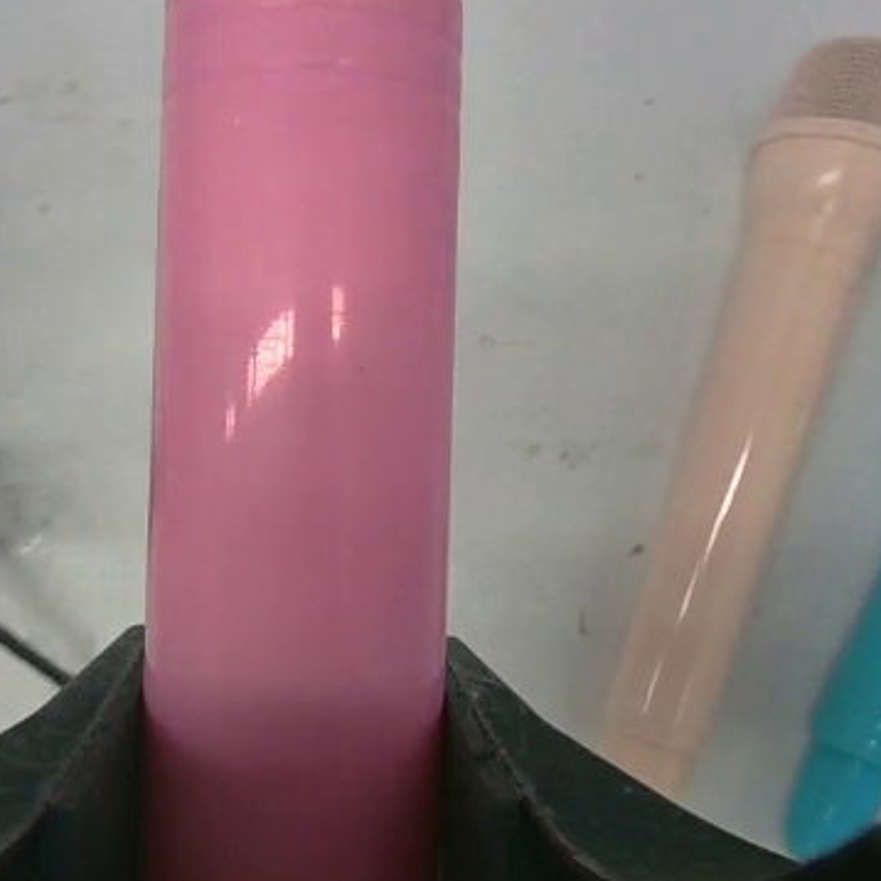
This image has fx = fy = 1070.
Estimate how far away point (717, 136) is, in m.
0.344
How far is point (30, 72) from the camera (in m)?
0.372
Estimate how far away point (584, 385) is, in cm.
34.8
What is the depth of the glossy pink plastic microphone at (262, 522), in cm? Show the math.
Physical size: about 3.1 cm
Endpoints: (150, 519), (447, 529)
Size in pixels = sqrt((447 - 150)^2 + (529 - 519)^2) = 297 px
Distance from the camera = focal length * physical size / size in pixels = 1070 * 3.1 / 297 = 11.2 cm
